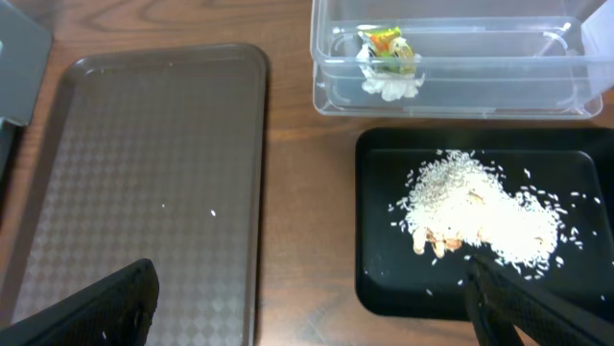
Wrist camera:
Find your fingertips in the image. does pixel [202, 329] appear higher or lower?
lower
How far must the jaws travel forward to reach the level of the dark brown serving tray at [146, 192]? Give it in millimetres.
263 mm
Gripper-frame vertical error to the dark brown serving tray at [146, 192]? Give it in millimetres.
down: 111 mm
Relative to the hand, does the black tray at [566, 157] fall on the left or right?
right
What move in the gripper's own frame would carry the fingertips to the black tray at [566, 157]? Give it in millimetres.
right: 283 mm, down: 53 mm, forward: 241 mm
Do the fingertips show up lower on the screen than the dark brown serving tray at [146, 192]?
yes
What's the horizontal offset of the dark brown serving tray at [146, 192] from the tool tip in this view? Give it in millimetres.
left: 196 mm
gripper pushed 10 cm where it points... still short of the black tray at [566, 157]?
yes
